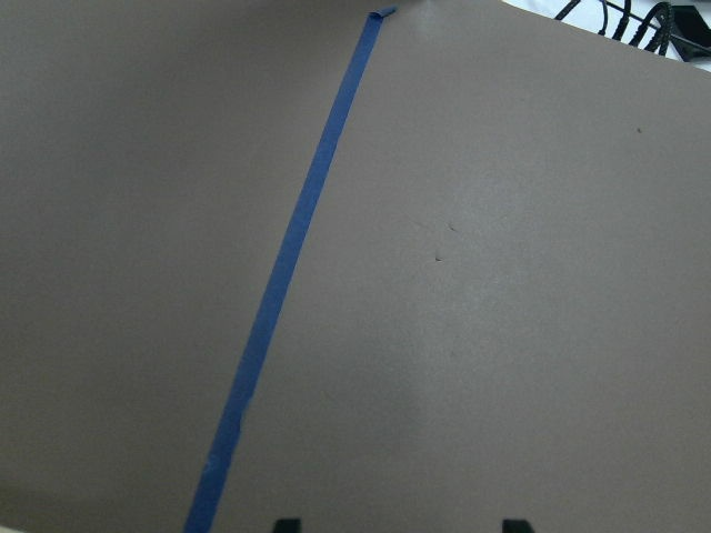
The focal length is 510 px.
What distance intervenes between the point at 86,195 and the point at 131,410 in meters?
0.11

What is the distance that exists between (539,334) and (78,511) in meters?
0.22

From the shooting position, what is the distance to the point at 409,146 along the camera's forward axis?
29.8cm

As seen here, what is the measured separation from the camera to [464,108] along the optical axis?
317mm

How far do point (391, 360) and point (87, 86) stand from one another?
0.720 ft

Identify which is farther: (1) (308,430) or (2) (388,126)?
(2) (388,126)

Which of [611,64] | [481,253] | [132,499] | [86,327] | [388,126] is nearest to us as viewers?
[132,499]

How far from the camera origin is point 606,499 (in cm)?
23.3

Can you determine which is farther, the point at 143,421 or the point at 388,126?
the point at 388,126

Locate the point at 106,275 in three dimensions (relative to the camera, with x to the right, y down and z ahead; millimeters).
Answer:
(-116, 5, 237)

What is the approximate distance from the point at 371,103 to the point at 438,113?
4.1cm

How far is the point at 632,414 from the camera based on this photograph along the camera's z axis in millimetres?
252

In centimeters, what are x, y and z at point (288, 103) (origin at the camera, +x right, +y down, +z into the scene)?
(-4.0, -9.3, 29.6)

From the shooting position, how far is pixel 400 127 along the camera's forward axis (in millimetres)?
303

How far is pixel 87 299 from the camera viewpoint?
231mm

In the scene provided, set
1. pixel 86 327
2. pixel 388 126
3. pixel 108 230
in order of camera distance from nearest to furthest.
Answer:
pixel 86 327 → pixel 108 230 → pixel 388 126

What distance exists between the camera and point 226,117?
285mm

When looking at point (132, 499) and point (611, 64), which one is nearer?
point (132, 499)

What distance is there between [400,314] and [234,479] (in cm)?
10.5

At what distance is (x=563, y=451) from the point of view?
0.24m

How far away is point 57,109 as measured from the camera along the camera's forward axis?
0.27m

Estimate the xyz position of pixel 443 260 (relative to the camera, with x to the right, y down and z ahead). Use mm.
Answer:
(46, -2, 270)

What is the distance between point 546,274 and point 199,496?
20.0cm
